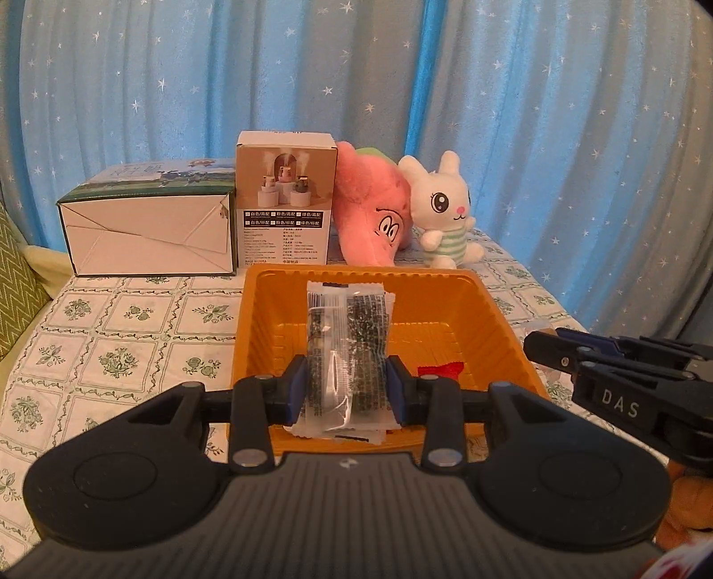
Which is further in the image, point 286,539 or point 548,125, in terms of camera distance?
point 548,125

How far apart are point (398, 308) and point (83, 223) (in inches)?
17.73

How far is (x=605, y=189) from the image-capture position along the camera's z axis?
0.640m

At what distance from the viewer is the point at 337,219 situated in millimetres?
499

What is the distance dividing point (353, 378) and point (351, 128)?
23.07 inches

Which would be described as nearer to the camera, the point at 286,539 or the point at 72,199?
the point at 286,539

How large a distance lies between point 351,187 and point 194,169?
0.820ft

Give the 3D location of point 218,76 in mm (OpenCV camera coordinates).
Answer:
(-298, -472, 618)

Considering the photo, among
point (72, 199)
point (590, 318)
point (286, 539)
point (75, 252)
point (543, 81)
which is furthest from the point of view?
point (590, 318)

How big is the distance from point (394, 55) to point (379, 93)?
0.083 m

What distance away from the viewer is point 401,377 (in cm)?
11.5

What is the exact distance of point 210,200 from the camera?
0.391 m

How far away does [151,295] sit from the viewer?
393 mm

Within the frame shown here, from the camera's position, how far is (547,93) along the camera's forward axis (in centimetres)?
58.2

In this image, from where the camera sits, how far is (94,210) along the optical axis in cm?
35.3

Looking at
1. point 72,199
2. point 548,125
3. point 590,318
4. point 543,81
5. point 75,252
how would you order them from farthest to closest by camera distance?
point 590,318 > point 548,125 > point 543,81 > point 75,252 > point 72,199

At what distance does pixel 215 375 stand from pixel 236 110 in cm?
61.6

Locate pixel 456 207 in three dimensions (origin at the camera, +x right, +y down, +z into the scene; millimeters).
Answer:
(161, -110, 470)

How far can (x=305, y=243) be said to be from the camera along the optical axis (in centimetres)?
47.6

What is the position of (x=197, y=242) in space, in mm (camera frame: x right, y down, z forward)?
(-204, -53, 416)

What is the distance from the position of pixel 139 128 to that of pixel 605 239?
1.303 metres

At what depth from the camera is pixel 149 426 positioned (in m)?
0.063

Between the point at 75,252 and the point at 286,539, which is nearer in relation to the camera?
the point at 286,539
